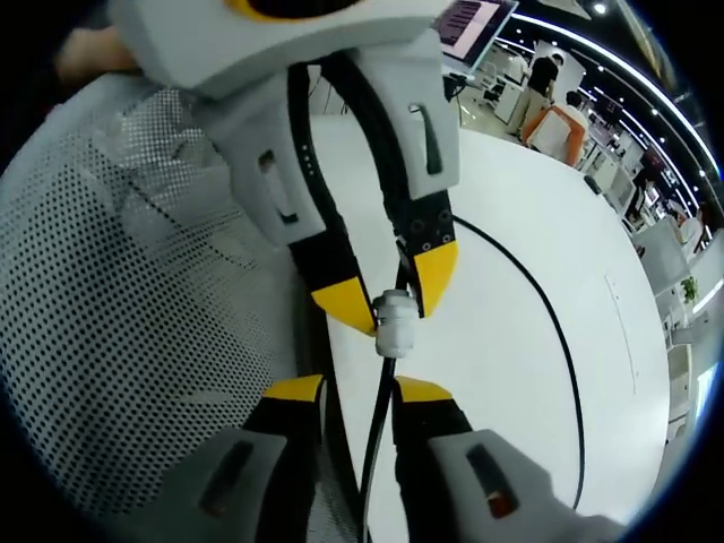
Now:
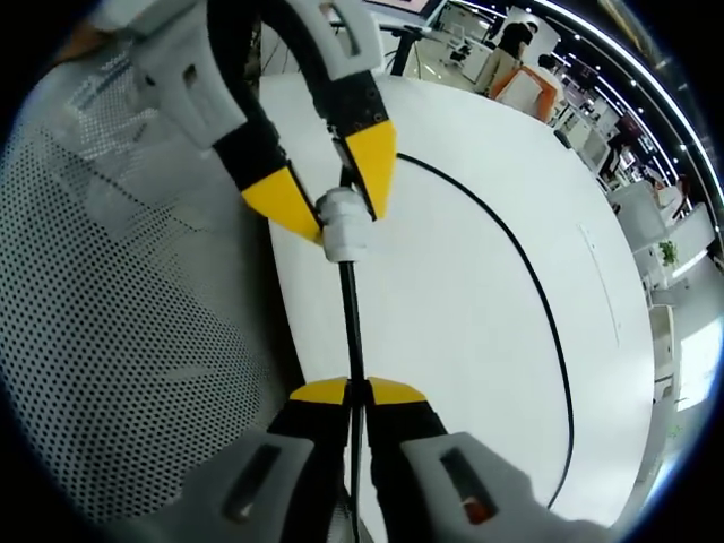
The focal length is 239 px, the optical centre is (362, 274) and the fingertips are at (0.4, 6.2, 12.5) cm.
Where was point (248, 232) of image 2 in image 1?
[287, 271]
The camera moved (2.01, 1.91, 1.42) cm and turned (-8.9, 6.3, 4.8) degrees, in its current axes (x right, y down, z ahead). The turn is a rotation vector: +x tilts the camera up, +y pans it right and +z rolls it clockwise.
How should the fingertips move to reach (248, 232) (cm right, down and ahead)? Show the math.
Same point in image 1: (287, 271)
Lens distortion: too large to triangulate
Estimated depth ~ 19.6 cm
Right of the camera ~ -10.3 cm
Down from the camera ~ -3.8 cm
From the fingertips = (right, down, depth) - fingertips = (-10.3, -3.8, 19.6) - (0.4, 6.2, 12.5) = (-10.7, -10.0, 7.1) cm
Between the fingers? no
